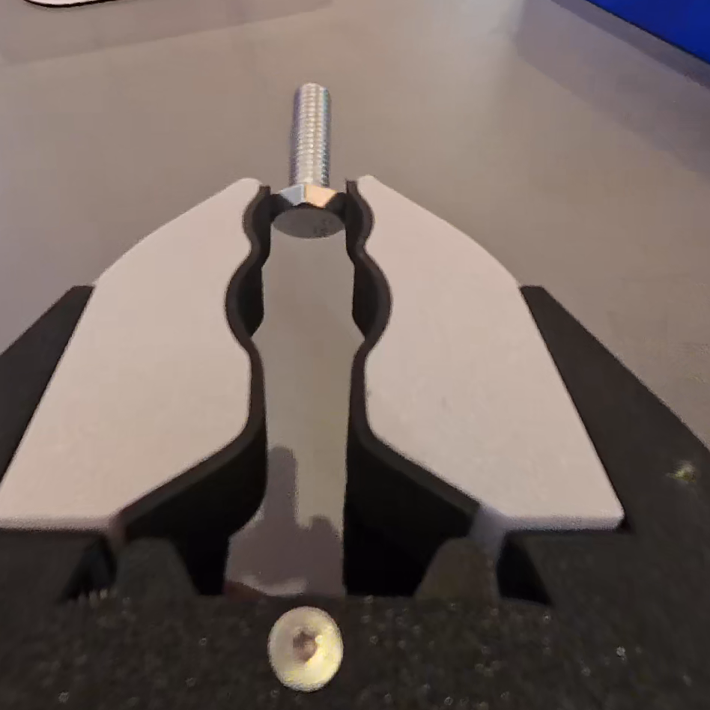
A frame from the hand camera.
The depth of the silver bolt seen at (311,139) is 13.4 centimeters.
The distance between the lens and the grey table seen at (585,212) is 28.2 centimeters.
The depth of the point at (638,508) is 7.1 centimeters.
